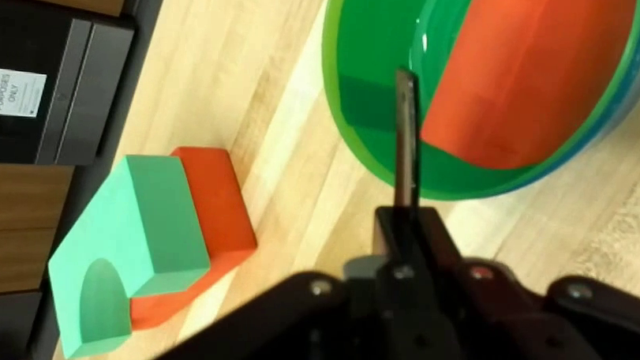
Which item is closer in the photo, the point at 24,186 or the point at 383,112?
the point at 383,112

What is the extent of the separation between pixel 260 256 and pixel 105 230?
0.312 ft

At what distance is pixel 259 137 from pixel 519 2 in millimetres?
214

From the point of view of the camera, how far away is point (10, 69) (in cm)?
241.4

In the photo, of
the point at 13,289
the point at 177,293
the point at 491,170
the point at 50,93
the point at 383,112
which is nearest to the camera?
the point at 491,170

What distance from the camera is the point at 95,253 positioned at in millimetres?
360

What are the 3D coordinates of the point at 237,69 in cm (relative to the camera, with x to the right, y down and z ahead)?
(-5.4, -7.3, 38.1)

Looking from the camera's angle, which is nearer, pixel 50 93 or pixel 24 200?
pixel 50 93

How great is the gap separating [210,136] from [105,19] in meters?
2.419

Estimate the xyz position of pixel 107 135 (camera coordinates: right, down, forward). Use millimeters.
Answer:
(-1077, -226, 2908)

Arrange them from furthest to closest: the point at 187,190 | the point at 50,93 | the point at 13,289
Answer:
the point at 13,289 > the point at 50,93 > the point at 187,190

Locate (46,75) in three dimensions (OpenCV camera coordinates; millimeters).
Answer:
(-1202, -460, 2520)

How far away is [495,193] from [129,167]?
0.218m

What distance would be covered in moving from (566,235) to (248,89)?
0.716ft

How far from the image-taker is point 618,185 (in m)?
0.211

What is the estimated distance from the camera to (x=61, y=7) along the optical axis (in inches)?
95.04

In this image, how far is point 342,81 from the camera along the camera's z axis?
24.0 cm

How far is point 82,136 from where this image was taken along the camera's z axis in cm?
283.3

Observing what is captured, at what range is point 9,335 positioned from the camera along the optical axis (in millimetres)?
3553

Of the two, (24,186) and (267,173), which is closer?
(267,173)

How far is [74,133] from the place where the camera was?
2.803 meters

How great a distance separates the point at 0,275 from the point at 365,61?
137.57 inches

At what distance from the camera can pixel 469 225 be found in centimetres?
25.6
